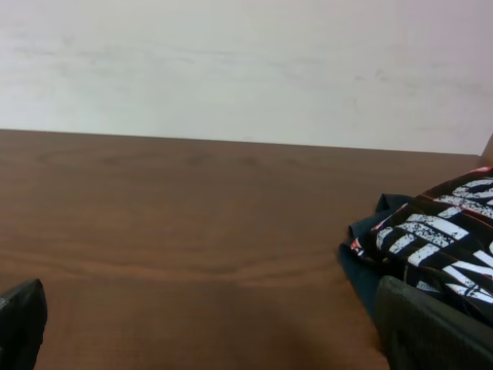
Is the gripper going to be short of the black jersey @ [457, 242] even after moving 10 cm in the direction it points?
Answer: Yes
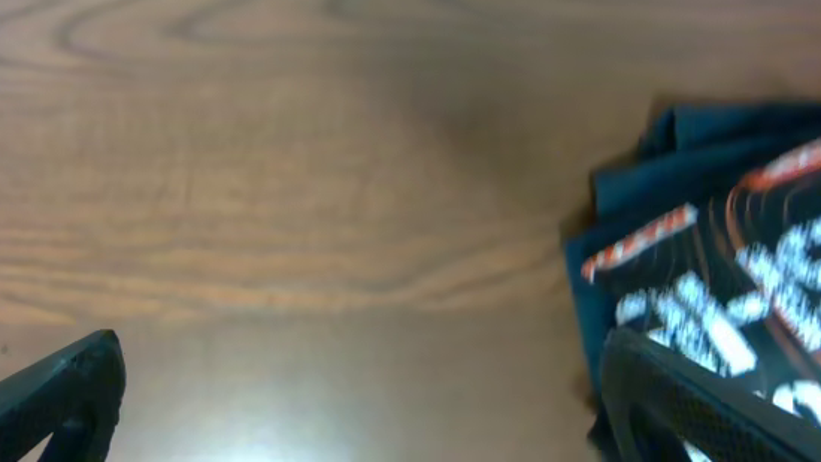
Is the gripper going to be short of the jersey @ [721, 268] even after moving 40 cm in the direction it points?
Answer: No
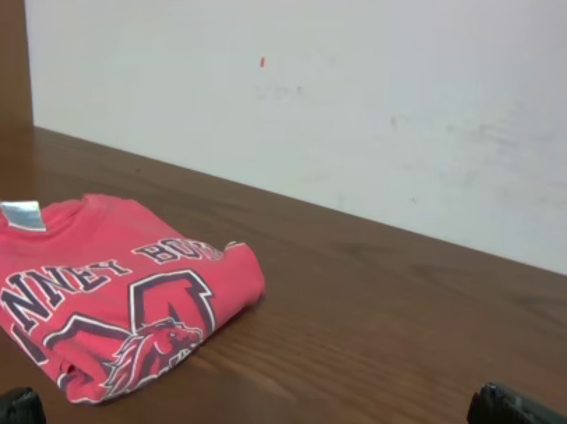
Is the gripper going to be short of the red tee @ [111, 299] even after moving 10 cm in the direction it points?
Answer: Yes
